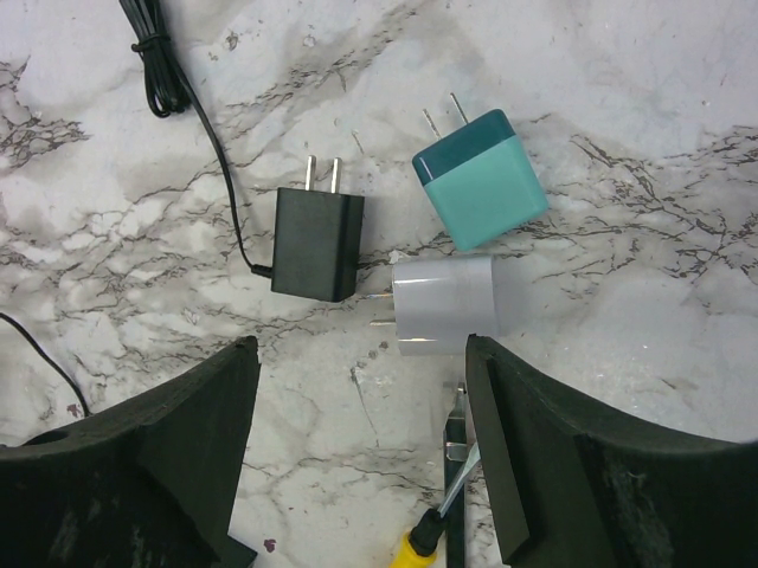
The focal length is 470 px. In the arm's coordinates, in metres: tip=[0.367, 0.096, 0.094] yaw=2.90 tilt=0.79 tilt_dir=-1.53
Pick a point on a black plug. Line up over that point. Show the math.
Black plug: at (316, 233)
Going straight down, the gripper lands at: (402, 319)
Gap right in the picture ~ -0.039 m
Gap up in the picture ~ 0.037 m
Picture right, in the arm's axes = (cos(yaw), sin(yaw)) = (cos(2.90), sin(2.90)) = (-0.971, 0.239)
Picture up, in the arm's axes = (-sin(yaw), cos(yaw)) = (-0.239, -0.971)
Move = gap right * picture right + gap up * picture up = -0.039 * (-0.971, 0.239) + 0.037 * (-0.239, -0.971) = (0.029, -0.045) m
Goal = tip + move = (0.367, 0.096) + (0.029, -0.045) = (0.396, 0.051) m
Length of the move = sqrt(0.029**2 + (-0.045)**2) = 0.054 m
Lined up already (within 0.02 m)? 0.054 >= 0.02, so no
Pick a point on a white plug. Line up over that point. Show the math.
White plug: at (443, 296)
Going straight down, the gripper lands at: (402, 319)
Gap right in the picture ~ 0.017 m
Gap up in the picture ~ 0.010 m
Picture right, in the arm's axes = (cos(yaw), sin(yaw)) = (cos(2.90), sin(2.90)) = (-0.971, 0.239)
Picture up, in the arm's axes = (-sin(yaw), cos(yaw)) = (-0.239, -0.971)
Move = gap right * picture right + gap up * picture up = 0.017 * (-0.971, 0.239) + 0.010 * (-0.239, -0.971) = (-0.019, -0.006) m
Goal = tip + move = (0.367, 0.096) + (-0.019, -0.006) = (0.348, 0.090) m
Length of the move = sqrt((-0.019)**2 + (-0.006)**2) = 0.01992 m
Lined up already (within 0.02 m)? 0.01992 < 0.02, so yes
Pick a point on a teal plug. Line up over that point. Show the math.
Teal plug: at (480, 182)
Going straight down, the gripper lands at: (402, 319)
Gap right in the picture ~ 0.032 m
Gap up in the picture ~ 0.055 m
Picture right, in the arm's axes = (cos(yaw), sin(yaw)) = (cos(2.90), sin(2.90)) = (-0.971, 0.239)
Picture up, in the arm's axes = (-sin(yaw), cos(yaw)) = (-0.239, -0.971)
Move = gap right * picture right + gap up * picture up = 0.032 * (-0.971, 0.239) + 0.055 * (-0.239, -0.971) = (-0.044, -0.046) m
Goal = tip + move = (0.367, 0.096) + (-0.044, -0.046) = (0.323, 0.050) m
Length of the move = sqrt((-0.044)**2 + (-0.046)**2) = 0.064 m
Lined up already (within 0.02 m)? 0.064 >= 0.02, so no
